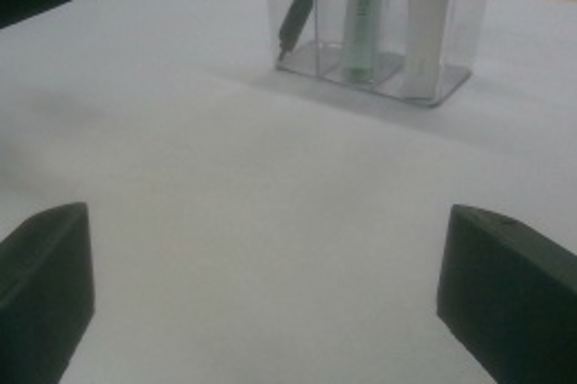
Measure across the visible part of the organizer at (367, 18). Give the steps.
Real size ≈ 13.1 cm
Edges: (271, 18), (482, 18)
Size in pixels = 482 - 271 = 211 px
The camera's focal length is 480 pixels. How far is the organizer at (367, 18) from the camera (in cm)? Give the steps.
Distance = focal length * real size / size in pixels = 480 * 13.1 / 211 = 29.8 cm
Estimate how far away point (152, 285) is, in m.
0.217
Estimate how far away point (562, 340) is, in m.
0.063
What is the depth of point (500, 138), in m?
0.262
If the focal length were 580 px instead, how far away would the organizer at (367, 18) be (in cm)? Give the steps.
Distance = focal length * real size / size in pixels = 580 * 13.1 / 211 = 36.0 cm
